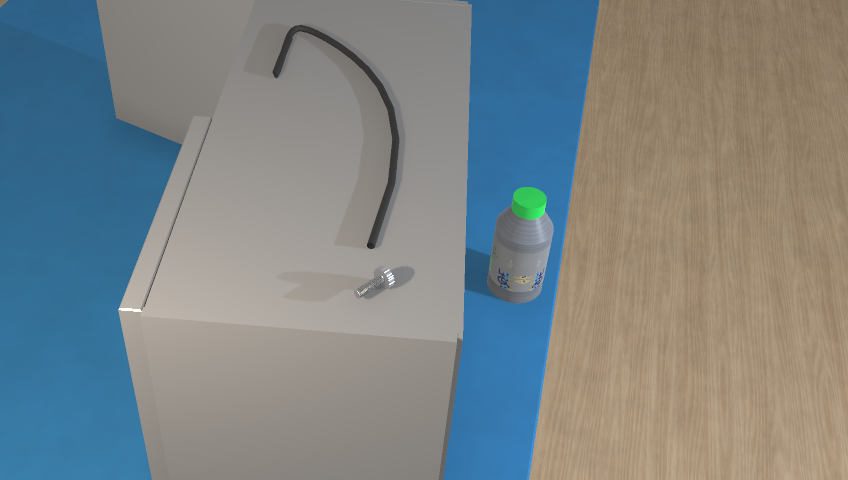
Operator: Tell me whether the spot at pixel column 349, row 411 is closer to the camera than the spot at pixel column 514, row 189. (Y/N)
Robot: Y.
Operator: What depth would a depth sensor at the camera report for the bolt at pixel column 379, row 280?
Robot: Maybe 61.2 cm.
Operator: I want to know how far the bottle at pixel column 520, row 247 is from the camera.
Robot: The bottle at pixel column 520, row 247 sits about 89.0 cm away.
Operator: Guess how far the spot at pixel column 771, row 20 is from the lens.
Robot: 311.6 cm from the camera.
Operator: Find out if the spot at pixel column 179, row 76 is farther than 40 cm from the camera
(Y/N)
Robot: Y.
Operator: What's the distance between the bolt at pixel column 379, row 280 and the spot at pixel column 595, row 287?
Robot: Approximately 160.4 cm.
Operator: In this picture, how far from the camera is the spot at pixel column 191, row 465?
Robot: About 68.7 cm.
Operator: Could you work out the distance between the spot at pixel column 507, row 269 and the bottle at pixel column 520, row 247?
Robot: My estimate is 3.2 cm.
